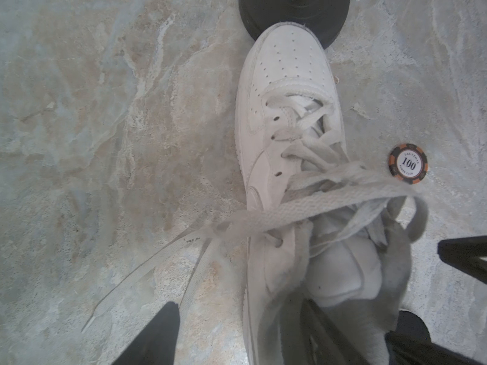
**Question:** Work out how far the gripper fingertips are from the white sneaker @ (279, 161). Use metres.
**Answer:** My estimate: 0.077 metres.

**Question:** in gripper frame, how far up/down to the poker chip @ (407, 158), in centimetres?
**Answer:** You'd move 2.4 centimetres up.

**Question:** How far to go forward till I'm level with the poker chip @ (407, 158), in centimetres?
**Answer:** 13.3 centimetres.

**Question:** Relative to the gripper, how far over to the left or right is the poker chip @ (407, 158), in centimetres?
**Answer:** It comes to 16.6 centimetres right.

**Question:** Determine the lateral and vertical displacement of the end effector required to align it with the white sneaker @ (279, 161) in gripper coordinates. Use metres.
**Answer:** It's 0.023 metres right and 0.047 metres up.

